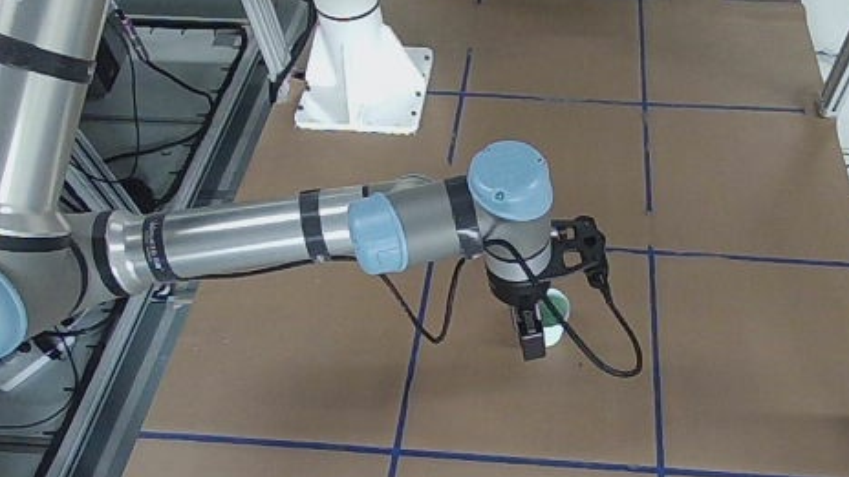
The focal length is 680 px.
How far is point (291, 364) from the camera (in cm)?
110.5
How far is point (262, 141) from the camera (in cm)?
138.8
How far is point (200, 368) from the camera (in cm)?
110.0
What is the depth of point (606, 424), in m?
1.046
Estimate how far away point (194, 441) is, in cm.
103.0
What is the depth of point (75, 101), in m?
0.584
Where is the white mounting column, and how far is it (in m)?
(355, 74), 1.359 m
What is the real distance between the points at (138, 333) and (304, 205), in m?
1.589
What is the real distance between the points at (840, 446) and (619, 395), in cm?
34.1
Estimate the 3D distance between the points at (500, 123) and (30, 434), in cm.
150.3
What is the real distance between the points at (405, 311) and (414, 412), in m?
0.185
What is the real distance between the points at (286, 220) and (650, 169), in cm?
82.1
